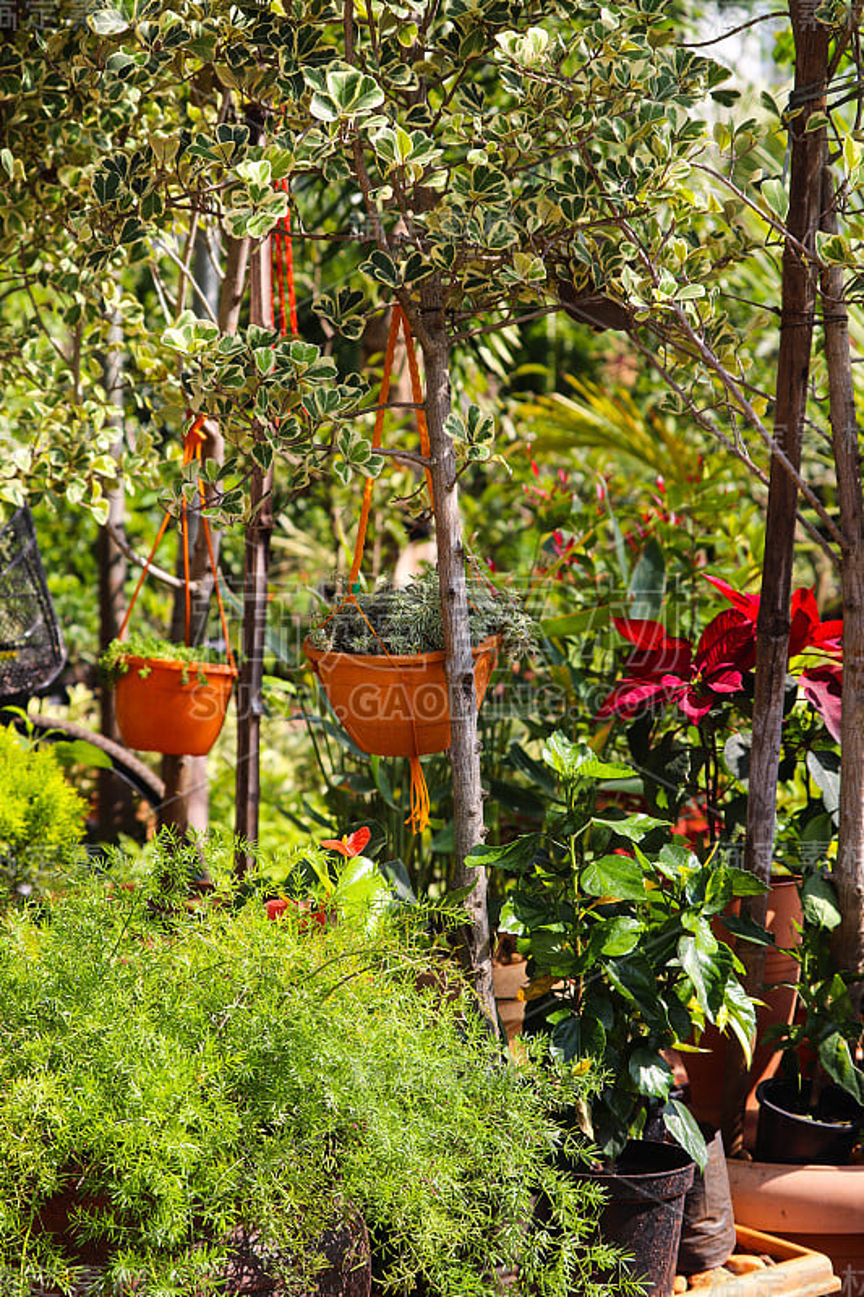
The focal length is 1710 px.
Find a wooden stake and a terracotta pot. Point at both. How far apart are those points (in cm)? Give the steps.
Wooden stake: at (454, 649), depth ≈ 216.9 cm
Terracotta pot: at (764, 1018), depth ≈ 245.9 cm
Difference across the image ≈ 69.5 cm
Depth difference = 245.9 - 216.9 = 29.0 cm
Distance = √(difference across the image² + depth difference²) = √(69.5² + 29.0²) = 75.3 cm
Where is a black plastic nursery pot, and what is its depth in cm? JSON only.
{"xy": [707, 1213], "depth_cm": 213.4}
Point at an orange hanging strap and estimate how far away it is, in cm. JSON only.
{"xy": [362, 532], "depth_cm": 212.9}
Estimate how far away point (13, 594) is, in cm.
316.3
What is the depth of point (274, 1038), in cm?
181.9
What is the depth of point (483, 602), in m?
2.301
